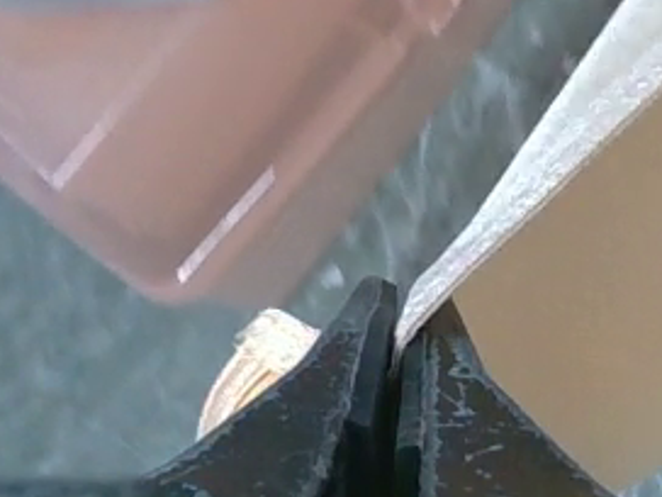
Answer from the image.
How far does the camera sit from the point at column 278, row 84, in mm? 470mm
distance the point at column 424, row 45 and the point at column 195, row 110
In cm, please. 13.4cm
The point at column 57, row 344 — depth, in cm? 65.4cm
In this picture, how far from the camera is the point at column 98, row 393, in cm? 63.3cm
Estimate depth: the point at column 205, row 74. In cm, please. 43.8cm
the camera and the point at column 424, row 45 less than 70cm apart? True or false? True
